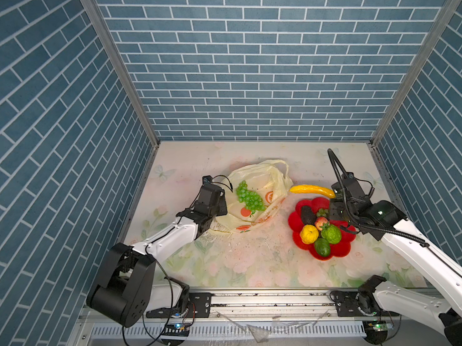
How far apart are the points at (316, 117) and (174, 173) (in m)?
0.745
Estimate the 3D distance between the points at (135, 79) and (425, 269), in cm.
116.0
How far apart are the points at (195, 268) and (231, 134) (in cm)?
67.7
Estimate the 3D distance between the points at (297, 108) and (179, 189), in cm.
67.8
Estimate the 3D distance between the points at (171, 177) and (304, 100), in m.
0.724
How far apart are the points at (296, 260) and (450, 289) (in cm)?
49.0
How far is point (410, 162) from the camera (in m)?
0.992
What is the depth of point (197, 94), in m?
1.048
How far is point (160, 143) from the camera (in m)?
1.240
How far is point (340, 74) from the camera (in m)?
0.975
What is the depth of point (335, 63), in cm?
93.9
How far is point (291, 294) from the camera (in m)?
0.786
